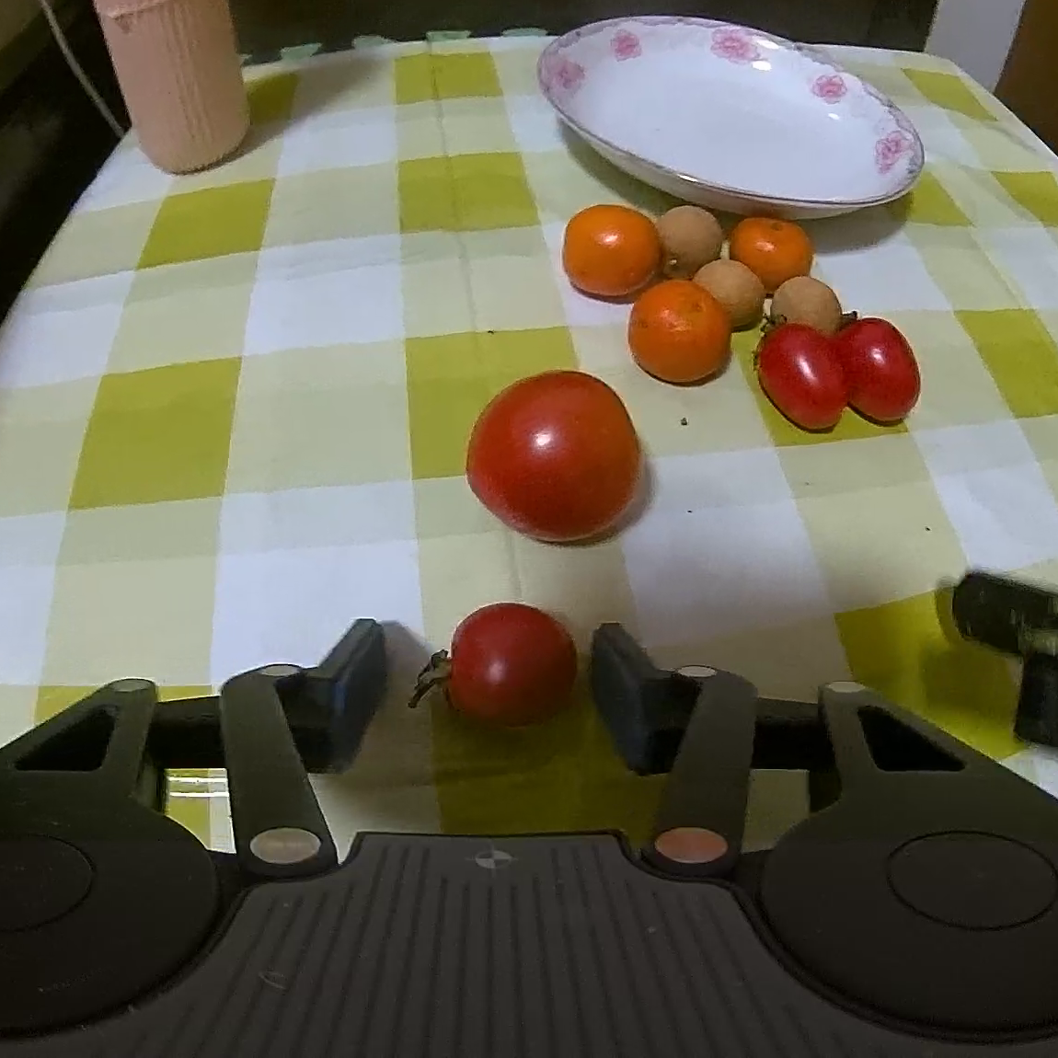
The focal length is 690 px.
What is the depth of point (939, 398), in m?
0.206
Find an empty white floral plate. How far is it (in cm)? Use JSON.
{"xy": [734, 116], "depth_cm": 28.8}
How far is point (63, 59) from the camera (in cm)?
26.9
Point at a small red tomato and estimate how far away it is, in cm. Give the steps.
Location: (513, 663)
Opposite edges: (445, 648), (573, 684)
Span in the image = √((573 − 445)² + (684 − 648)²) = 133 px
True span ≈ 2.9 cm
Distance from the camera = focal length × true span / span in the image = 690 × 2.9 / 133 = 15.0 cm
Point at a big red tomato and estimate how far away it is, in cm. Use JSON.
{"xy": [555, 456], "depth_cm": 15.4}
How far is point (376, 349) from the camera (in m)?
0.216
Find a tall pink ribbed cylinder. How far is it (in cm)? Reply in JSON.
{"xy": [159, 10], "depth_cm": 20.2}
